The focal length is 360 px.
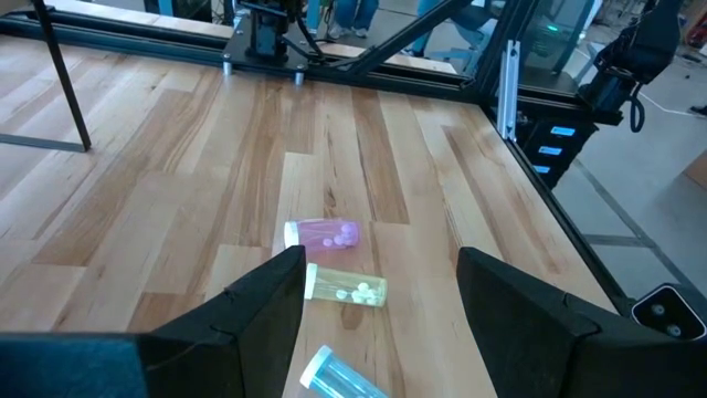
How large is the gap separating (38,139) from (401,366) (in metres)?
0.399

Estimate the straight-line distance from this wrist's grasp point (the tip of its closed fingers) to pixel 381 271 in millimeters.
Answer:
203

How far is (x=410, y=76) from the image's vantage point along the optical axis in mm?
614

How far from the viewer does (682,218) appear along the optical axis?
78.88 inches

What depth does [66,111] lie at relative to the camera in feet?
1.284

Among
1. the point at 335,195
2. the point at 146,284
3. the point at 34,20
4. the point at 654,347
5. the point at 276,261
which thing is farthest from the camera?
the point at 34,20

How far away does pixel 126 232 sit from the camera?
0.944 ft

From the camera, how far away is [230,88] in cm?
49.5

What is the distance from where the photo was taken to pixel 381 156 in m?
0.440

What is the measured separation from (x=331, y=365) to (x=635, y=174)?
2767 millimetres

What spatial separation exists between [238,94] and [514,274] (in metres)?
0.476

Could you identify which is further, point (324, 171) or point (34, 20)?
point (34, 20)

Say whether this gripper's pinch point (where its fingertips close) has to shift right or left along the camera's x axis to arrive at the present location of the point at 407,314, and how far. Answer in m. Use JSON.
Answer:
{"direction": "right", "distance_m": 0.030}

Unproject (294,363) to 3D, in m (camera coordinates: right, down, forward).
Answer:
(-0.041, 0.107, 0.236)

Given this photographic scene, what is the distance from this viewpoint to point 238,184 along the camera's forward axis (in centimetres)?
35.5

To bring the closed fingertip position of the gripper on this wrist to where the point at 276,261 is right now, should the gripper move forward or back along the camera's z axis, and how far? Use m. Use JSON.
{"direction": "back", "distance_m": 0.018}

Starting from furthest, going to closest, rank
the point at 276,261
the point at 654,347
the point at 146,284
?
the point at 146,284, the point at 276,261, the point at 654,347

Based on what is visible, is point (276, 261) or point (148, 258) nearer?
point (276, 261)

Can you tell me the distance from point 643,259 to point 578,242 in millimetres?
1714

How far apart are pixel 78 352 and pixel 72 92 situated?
380mm

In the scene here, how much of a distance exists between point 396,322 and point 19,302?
0.256 meters

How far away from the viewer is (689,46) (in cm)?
391.9

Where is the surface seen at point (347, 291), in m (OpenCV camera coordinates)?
(-0.007, 0.069, 0.277)

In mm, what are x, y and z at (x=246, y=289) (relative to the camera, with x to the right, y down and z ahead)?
(-23, 18, 75)

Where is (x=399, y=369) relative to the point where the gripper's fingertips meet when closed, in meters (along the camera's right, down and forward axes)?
(0.020, 0.096, 0.136)

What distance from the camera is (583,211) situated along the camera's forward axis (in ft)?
6.135

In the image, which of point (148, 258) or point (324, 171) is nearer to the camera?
point (148, 258)
